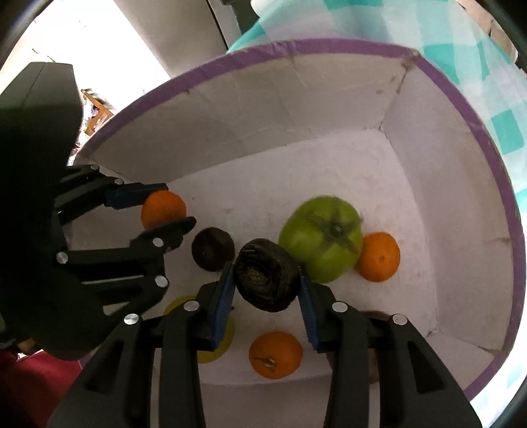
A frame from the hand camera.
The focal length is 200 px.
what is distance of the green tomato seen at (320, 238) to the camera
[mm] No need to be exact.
Around 132 millimetres.
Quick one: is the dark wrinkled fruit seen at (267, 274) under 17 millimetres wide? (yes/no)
No.
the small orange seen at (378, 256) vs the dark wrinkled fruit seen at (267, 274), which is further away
The small orange.
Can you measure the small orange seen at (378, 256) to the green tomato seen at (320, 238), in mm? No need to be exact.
Around 57 millimetres.
